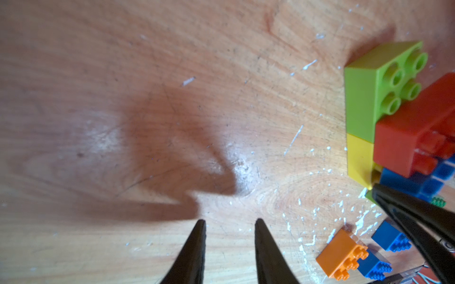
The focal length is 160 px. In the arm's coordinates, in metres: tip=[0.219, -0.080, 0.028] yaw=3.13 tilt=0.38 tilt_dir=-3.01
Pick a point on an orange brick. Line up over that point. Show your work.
Orange brick: at (337, 259)
Going straight down, the gripper lands at: (221, 209)
Error right in the image ≈ 0.125 m
Error up in the image ≈ -0.102 m
Image right, in the arm's axes = (cos(yaw), sin(yaw)) = (cos(3.13), sin(3.13)) = (-1.000, 0.012)
Image up, in the arm's axes = (-sin(yaw), cos(yaw)) = (-0.012, -1.000)
Move = error right * image right + error up * image up = 0.125 * (-1.000, 0.012) + (-0.102) * (-0.012, -1.000) = (-0.124, 0.103) m
New position = tip + move = (0.219, -0.080) + (-0.124, 0.103) = (0.095, 0.023) m
Length of the move = sqrt((-0.124)^2 + 0.103^2) = 0.161 m
Lined up already (within 0.02 m)? 0.161 >= 0.02, so no
